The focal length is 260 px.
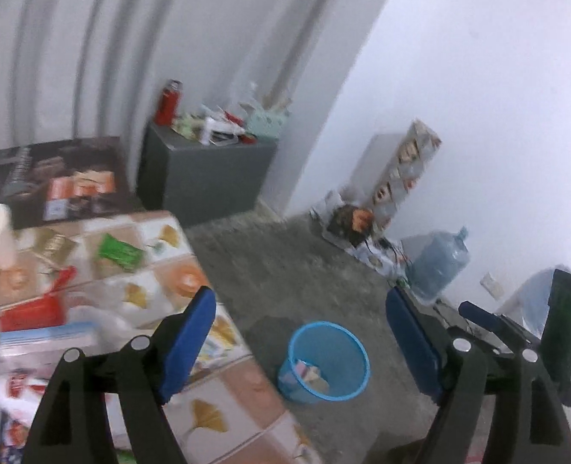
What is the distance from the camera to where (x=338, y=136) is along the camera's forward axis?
4.340ft

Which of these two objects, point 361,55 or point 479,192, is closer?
point 361,55

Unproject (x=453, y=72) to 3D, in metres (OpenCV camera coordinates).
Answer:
(0.976, -0.932, 1.098)

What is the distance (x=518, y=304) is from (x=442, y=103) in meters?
1.341

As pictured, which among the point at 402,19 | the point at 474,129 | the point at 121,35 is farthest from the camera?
the point at 474,129

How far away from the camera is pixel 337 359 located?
77.6 centimetres

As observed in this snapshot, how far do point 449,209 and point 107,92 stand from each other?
1806 millimetres

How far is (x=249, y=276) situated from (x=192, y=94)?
0.864 metres

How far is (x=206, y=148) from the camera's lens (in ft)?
3.089

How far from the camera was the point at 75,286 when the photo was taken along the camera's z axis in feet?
0.965

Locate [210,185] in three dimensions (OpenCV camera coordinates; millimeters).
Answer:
(-322, -196, 1087)

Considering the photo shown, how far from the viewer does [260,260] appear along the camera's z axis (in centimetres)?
117.6

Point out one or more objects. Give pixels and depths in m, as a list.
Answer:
- blue bin (324, 361): 0.809 m
- green packet (120, 252): 0.355 m
- table (212, 368): 0.305 m
- grey floor (281, 262): 1.221 m

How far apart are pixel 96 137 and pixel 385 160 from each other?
1560 millimetres

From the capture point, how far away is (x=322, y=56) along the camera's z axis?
1.079 meters

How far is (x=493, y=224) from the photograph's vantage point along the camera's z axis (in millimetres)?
1189

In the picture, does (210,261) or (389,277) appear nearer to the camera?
(210,261)

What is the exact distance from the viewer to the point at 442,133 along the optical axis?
1.271 metres
